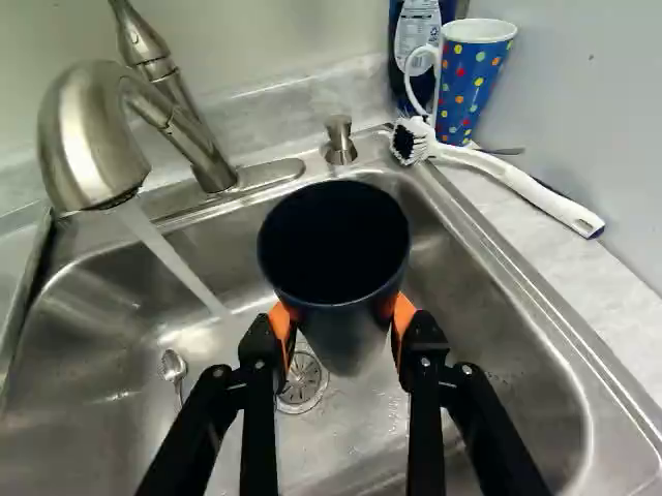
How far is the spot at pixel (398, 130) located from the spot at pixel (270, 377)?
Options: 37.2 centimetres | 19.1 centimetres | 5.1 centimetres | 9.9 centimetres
37.2 centimetres
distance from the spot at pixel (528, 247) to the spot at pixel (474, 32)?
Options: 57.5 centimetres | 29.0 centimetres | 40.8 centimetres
29.0 centimetres
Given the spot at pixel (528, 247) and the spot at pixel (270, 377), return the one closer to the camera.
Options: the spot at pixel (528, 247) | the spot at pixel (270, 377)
the spot at pixel (270, 377)
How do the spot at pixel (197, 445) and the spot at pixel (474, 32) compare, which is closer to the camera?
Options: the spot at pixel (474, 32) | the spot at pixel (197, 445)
the spot at pixel (197, 445)
